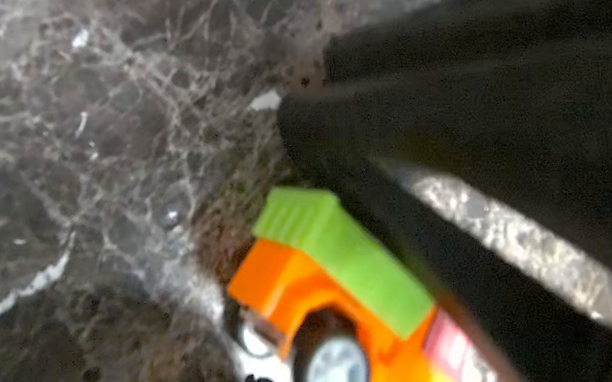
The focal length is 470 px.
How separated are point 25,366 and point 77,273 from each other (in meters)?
0.02

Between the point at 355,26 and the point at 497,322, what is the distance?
64 mm

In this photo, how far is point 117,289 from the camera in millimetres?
92

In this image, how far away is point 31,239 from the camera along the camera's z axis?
83 millimetres

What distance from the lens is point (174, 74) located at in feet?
0.30

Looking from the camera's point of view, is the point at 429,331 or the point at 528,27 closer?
the point at 528,27

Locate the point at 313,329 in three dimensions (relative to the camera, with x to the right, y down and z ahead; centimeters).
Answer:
(0.0, 2.2, 8.5)

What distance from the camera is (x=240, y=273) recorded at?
96 millimetres

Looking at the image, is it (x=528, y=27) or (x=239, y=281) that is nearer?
(x=528, y=27)

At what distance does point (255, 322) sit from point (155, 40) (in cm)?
5.7

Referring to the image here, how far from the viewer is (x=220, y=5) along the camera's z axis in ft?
0.31

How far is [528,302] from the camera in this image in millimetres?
83

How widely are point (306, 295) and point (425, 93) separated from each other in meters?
0.04

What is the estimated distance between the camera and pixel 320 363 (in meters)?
0.08

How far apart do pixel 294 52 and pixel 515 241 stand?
79 millimetres

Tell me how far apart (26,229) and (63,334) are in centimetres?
2.0

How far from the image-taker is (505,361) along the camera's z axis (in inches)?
3.13

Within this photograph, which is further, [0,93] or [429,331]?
[429,331]

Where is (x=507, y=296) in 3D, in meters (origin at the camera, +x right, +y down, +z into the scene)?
(0.030, 0.015, 0.083)

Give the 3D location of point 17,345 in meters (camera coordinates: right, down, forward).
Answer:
(-0.054, 0.027, 0.084)

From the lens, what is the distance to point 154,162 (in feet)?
0.30
